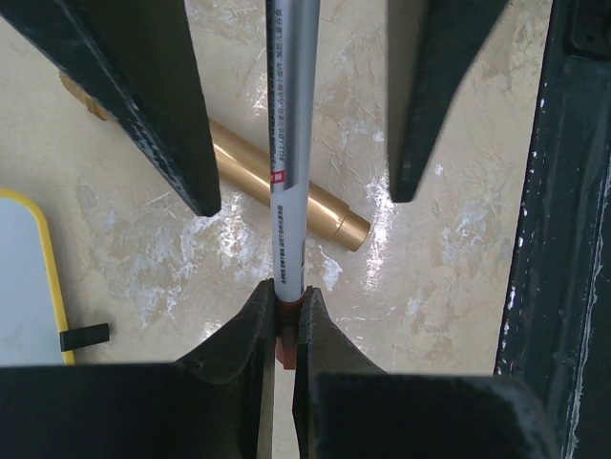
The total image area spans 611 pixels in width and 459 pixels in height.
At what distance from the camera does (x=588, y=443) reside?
0.281 meters

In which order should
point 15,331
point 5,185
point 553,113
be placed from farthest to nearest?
point 553,113, point 5,185, point 15,331

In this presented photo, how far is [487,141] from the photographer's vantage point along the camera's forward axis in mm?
296

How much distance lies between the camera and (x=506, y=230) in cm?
29.4

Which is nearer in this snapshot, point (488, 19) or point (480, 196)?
point (488, 19)

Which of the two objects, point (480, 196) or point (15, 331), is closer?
point (15, 331)

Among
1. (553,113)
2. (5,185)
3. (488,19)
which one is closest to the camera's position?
(488,19)

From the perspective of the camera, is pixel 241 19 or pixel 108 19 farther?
pixel 241 19

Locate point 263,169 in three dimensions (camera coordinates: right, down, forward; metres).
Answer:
(-0.032, -0.043, 0.254)

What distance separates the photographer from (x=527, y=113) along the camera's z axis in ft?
0.984

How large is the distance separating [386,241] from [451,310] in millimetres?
74

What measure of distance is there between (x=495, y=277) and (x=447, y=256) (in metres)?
0.043

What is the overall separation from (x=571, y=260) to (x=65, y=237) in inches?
15.23

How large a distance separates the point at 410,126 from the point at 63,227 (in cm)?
28.1

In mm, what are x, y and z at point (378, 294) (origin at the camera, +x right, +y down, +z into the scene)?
(51, 47, 284)

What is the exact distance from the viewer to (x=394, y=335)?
28.3cm

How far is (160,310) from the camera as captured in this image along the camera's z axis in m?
0.273

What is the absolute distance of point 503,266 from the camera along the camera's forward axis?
292mm

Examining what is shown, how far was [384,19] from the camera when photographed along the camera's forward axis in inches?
11.64

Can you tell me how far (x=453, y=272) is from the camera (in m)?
0.289

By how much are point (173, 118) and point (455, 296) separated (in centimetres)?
26.2

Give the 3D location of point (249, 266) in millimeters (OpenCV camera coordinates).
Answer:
(-46, 25, 279)

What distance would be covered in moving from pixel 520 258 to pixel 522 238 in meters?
0.016
